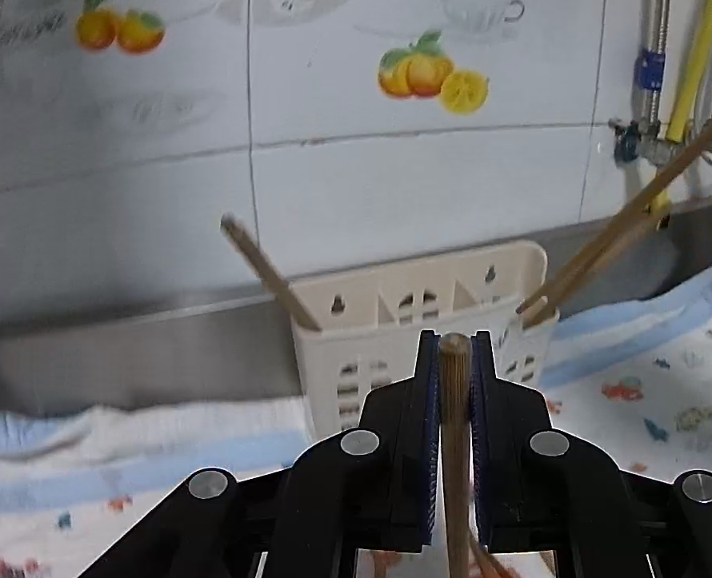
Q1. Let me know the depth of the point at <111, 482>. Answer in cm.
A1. 34.4

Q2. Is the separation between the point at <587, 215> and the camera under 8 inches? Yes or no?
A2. No

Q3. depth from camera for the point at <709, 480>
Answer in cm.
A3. 6.1

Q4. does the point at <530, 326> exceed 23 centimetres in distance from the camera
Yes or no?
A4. Yes

